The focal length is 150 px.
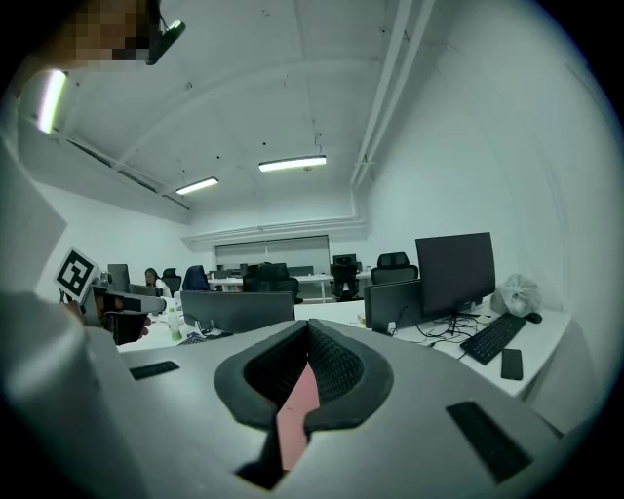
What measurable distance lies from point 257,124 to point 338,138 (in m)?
1.47

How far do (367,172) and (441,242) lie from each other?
125.83 inches

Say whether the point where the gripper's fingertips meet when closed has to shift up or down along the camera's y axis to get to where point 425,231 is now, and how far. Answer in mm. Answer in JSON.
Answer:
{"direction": "up", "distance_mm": 233}

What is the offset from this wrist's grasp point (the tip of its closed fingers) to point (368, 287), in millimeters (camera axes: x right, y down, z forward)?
(302, 163, 611)

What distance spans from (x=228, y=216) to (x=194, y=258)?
178.8 cm

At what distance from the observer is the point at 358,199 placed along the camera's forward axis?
365.2 centimetres

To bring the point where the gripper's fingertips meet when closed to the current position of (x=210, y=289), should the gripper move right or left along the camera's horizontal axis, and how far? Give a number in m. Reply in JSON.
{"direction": "left", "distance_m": 1.295}

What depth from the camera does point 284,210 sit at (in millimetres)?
3766

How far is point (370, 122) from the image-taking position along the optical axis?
4.822ft

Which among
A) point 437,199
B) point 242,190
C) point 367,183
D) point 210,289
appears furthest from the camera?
point 242,190

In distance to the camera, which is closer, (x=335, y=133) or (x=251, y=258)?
(x=335, y=133)

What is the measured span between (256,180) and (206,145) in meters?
1.50

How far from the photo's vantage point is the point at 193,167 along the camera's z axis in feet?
8.38

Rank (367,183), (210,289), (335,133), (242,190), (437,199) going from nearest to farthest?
(437,199) → (210,289) → (335,133) → (367,183) → (242,190)

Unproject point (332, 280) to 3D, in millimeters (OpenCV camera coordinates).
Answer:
(457, 707, 2998)

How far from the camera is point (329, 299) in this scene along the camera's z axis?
3453 mm

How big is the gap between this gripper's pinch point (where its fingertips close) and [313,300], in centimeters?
361.8

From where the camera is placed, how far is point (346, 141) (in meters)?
2.46

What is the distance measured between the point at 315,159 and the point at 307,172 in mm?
1188

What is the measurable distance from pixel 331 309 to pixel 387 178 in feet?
7.84

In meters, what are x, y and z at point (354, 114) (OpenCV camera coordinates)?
(0.699, -2.123, 1.847)

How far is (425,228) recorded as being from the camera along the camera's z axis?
4.960 feet

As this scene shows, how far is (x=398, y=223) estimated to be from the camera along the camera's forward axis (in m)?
2.17

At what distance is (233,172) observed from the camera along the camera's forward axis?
301.0 cm

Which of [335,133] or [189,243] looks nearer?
[335,133]

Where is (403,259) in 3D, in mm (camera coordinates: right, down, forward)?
(999, 146, 1441)

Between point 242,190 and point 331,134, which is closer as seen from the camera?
point 331,134
